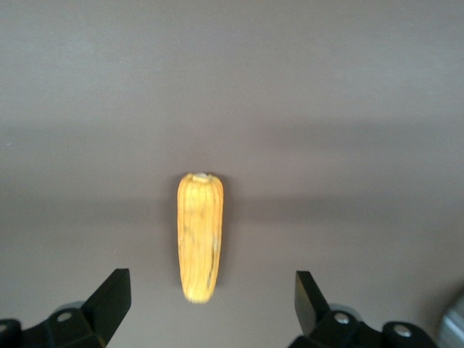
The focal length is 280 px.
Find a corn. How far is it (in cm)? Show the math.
Pixel: (200, 193)
Edges: (177, 238), (220, 238)
Size in the image = 220 - 177 = 43 px
Real size ~ 4.7 cm
Distance from the camera = focal length * real size / size in the image = 280 * 4.7 / 43 = 30.6 cm
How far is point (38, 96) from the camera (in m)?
0.302
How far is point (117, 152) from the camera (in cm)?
32.0
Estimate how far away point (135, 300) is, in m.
0.377
